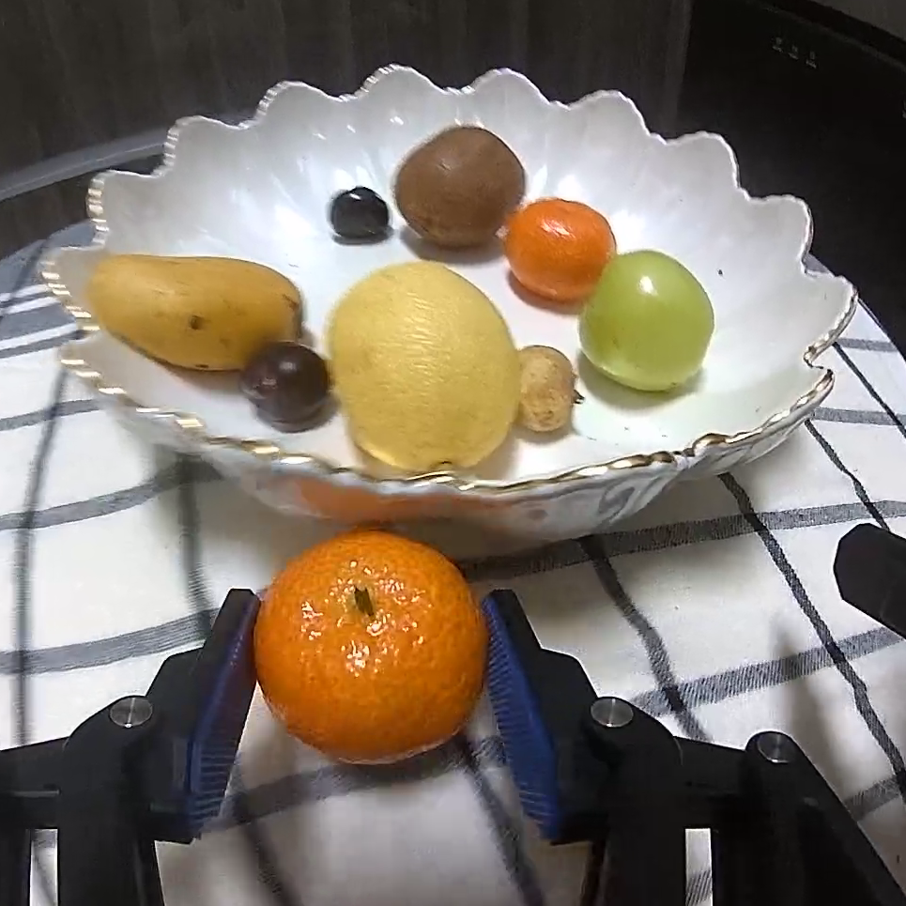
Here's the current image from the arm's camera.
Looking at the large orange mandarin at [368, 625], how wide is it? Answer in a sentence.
The large orange mandarin at [368, 625] is roughly 0.043 metres across.

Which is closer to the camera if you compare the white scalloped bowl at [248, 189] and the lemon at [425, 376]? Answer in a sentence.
Between the white scalloped bowl at [248, 189] and the lemon at [425, 376], the one closer to the camera is the lemon.

